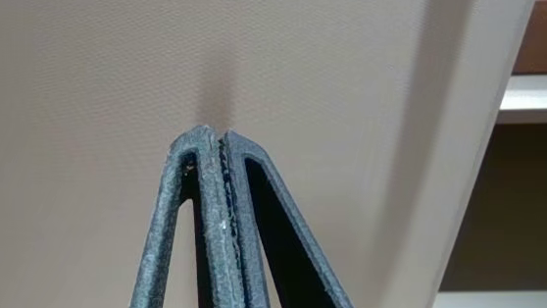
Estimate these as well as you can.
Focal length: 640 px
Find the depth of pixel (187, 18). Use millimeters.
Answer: 457 millimeters, roughly.
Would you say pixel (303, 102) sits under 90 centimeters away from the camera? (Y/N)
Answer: Y
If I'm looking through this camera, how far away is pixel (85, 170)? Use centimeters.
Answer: 53 centimeters, roughly.
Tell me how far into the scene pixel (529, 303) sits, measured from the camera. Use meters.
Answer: Pixel (529, 303) sits about 0.95 meters away.
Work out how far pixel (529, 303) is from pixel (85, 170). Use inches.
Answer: About 27 inches apart.
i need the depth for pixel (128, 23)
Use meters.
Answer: It's about 0.45 meters away.
